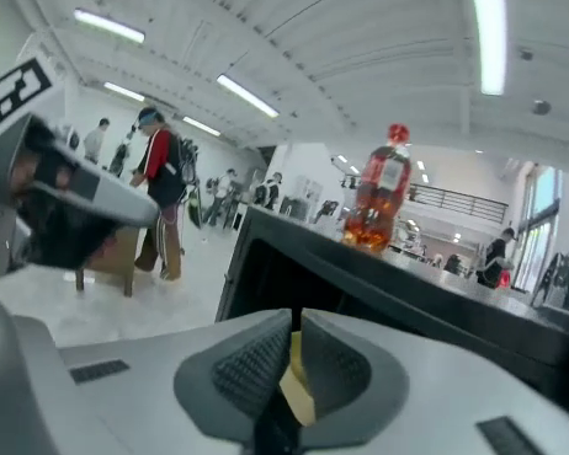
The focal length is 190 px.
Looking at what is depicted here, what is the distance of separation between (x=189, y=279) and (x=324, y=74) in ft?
9.706

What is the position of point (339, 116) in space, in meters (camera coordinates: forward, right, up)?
(2.651, 0.880, 1.814)

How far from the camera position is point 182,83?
2.943 meters

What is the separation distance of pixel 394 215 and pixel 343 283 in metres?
0.119

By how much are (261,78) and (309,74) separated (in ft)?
2.704

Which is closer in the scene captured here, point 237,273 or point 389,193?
point 389,193

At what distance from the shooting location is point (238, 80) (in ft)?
8.448

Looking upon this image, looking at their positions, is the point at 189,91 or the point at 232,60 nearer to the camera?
the point at 232,60

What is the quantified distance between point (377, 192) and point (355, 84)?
2586 mm

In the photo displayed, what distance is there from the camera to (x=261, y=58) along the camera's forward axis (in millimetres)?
1916

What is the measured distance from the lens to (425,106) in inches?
66.18

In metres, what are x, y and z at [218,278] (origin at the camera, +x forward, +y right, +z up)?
(2.152, -0.793, -0.617)

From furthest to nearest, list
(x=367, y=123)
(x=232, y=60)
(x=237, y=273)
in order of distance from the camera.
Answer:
(x=367, y=123) → (x=232, y=60) → (x=237, y=273)

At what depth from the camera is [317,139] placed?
349.3cm

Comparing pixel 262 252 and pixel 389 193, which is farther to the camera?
pixel 262 252

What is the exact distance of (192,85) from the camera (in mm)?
2867

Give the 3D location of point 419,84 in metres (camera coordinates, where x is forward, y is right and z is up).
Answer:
(1.417, 1.472, 1.574)

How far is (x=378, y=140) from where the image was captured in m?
2.577

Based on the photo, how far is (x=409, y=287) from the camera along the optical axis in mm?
104

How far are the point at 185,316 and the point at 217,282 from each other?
0.718 m

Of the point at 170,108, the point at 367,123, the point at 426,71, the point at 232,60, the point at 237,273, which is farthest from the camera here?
the point at 170,108

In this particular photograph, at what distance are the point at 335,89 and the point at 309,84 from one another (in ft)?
1.203

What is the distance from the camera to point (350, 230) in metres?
0.218
